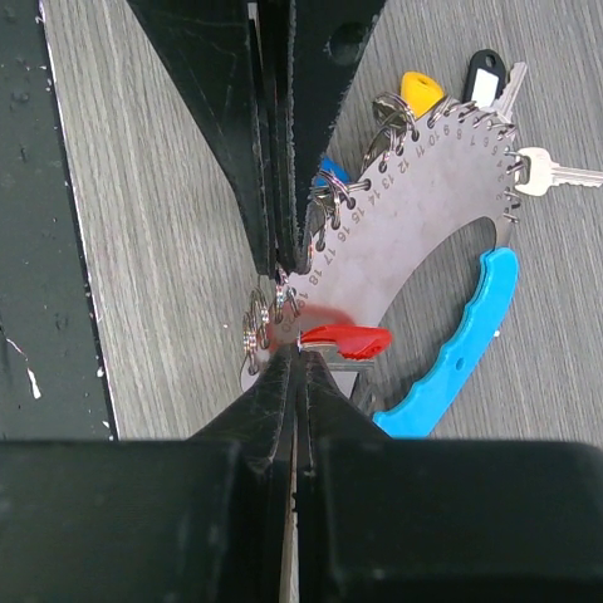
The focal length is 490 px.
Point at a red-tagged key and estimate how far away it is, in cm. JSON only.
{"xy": [358, 342], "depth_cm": 17.4}
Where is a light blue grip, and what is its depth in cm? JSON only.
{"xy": [431, 396], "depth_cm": 22.7}
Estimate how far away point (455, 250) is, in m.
0.247
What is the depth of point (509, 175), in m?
0.225
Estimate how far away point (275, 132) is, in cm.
11.0
